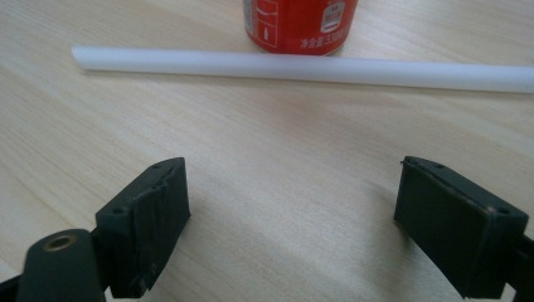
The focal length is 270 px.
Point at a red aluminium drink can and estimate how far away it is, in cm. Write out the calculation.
Position in the image: (291, 27)
Edges: (246, 27), (349, 27)
Apparent size = 349 − 246 = 103 px
True size ≈ 5.2 cm
Distance = focal length × true size ÷ apparent size = 270 × 5.2 ÷ 103 = 13.6 cm
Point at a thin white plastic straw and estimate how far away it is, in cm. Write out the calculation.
Position in the image: (505, 78)
Edges: (302, 80), (303, 56)
Apparent size = √((303 − 302)² + (80 − 56)²) = 24 px
True size ≈ 1.1 cm
Distance = focal length × true size ÷ apparent size = 270 × 1.1 ÷ 24 = 12.4 cm
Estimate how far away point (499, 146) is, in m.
0.12
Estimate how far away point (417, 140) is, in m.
0.12
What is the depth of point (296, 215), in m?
0.10
